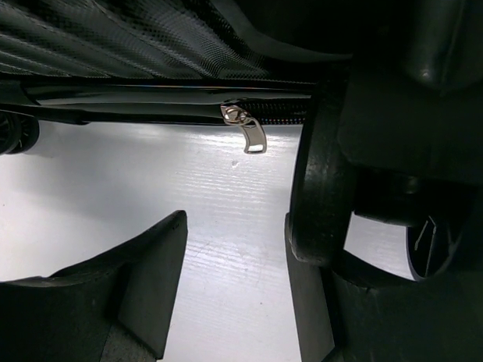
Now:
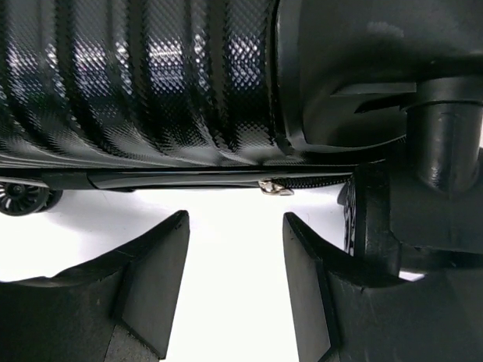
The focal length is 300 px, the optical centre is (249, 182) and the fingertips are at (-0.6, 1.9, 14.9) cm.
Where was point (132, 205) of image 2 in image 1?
[111, 145]
